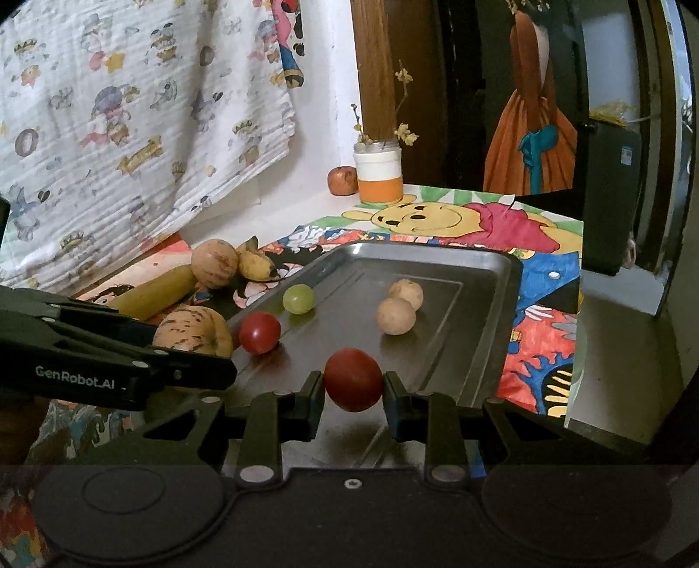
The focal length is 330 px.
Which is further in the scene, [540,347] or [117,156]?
[117,156]

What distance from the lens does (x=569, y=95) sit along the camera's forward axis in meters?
0.84

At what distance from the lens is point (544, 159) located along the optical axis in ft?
2.96

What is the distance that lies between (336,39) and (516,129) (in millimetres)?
589

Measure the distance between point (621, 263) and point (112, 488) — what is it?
2155 mm

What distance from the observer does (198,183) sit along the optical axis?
1.412 ft

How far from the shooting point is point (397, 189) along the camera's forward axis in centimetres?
54.0

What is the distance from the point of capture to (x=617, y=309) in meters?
1.24

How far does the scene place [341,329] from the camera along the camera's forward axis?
0.25 metres

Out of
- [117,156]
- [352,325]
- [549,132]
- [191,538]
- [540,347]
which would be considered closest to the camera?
[191,538]

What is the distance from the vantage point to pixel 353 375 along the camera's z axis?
5.37 inches

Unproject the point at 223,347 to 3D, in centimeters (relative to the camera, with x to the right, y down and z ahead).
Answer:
(-7.7, 2.7, 18.2)

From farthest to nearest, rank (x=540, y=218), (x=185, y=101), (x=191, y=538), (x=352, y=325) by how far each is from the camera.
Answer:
(x=540, y=218) → (x=185, y=101) → (x=352, y=325) → (x=191, y=538)

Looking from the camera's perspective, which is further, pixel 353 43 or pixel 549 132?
pixel 549 132

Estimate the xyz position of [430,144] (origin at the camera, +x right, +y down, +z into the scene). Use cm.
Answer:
(17.9, -36.5, 68.6)

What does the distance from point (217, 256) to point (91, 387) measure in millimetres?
233

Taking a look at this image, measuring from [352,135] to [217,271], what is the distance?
0.48 meters

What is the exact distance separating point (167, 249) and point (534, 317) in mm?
474

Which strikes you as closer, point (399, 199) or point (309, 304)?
point (309, 304)

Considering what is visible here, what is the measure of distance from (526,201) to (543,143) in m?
0.22

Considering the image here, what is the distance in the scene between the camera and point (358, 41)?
50.0cm

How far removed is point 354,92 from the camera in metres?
0.58

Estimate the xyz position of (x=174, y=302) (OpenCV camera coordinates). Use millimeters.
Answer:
(-189, 1, 308)
